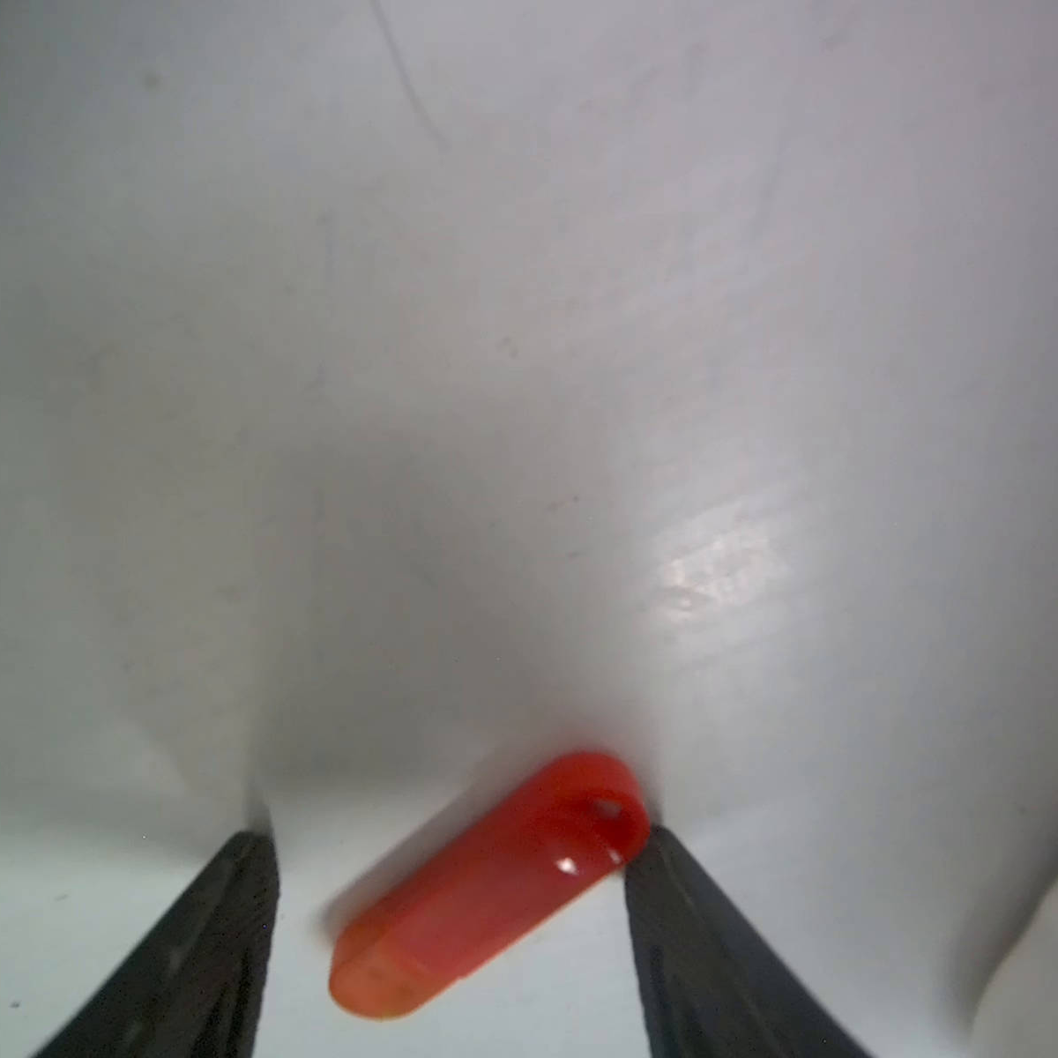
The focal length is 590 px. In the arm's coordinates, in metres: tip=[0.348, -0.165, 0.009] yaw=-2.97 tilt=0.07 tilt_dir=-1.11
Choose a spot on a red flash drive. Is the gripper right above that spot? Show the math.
Red flash drive: pixel (491, 893)
Spot straight below the gripper: (461, 858)
Offset right in the image ~ 0.005 m
Offset up in the image ~ 0.000 m
Image right, in the arm's axes = (cos(yaw), sin(yaw)) = (cos(-2.97), sin(-2.97)) = (-0.985, -0.171)
Image up, in the arm's axes = (-sin(yaw), cos(yaw)) = (0.171, -0.985)
Move = offset right * image right + offset up * image up = 0.005 * (-0.985, -0.171) + 0.000 * (0.171, -0.985) = (-0.005, -0.001) m
New position = tip + move = (0.348, -0.165) + (-0.005, -0.001) = (0.343, -0.166) m
Distance to move = sqrt((-0.005)**2 + (-0.001)**2) = 0.005 m
Lined up (within 0.02 m)? 0.005 < 0.02, so yes
